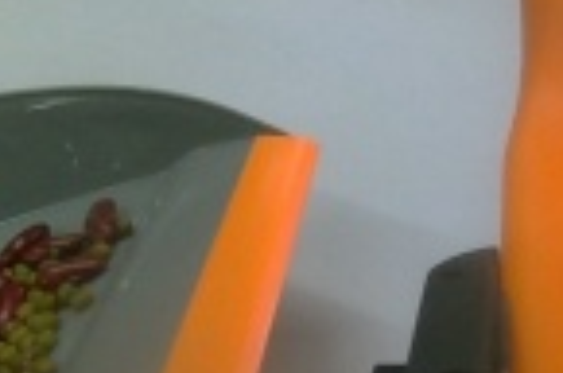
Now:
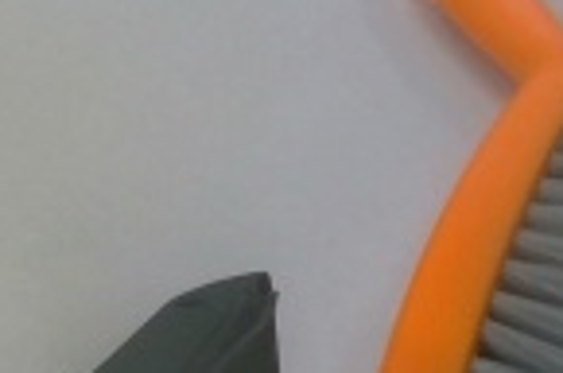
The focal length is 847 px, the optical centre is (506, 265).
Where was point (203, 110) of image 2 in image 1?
out of view
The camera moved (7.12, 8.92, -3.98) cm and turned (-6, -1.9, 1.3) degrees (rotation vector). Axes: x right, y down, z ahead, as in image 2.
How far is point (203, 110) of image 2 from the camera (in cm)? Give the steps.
In image 1: out of view, so can't triangulate
Depth ≈ 22.8 cm
